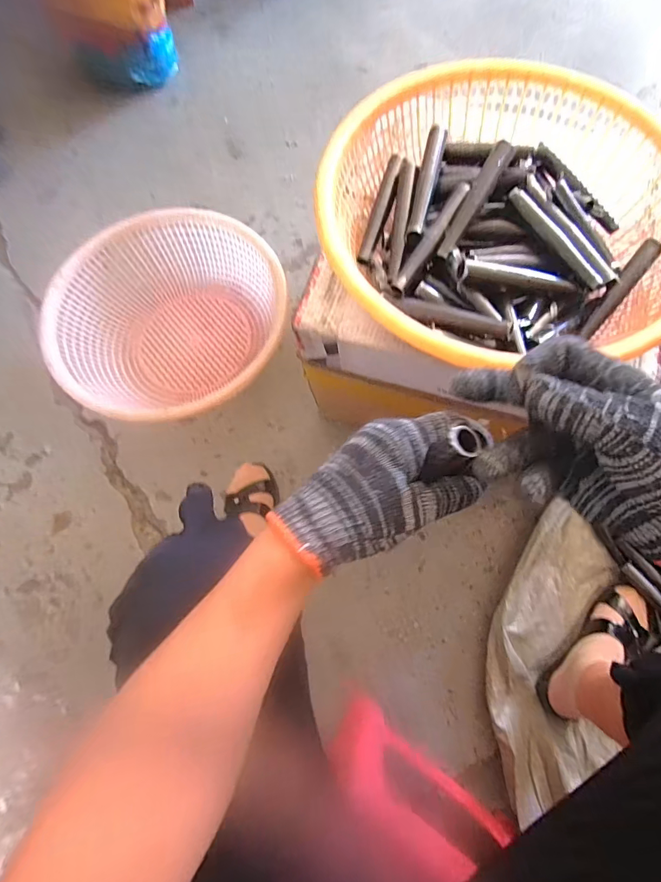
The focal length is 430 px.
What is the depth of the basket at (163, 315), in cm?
80.0
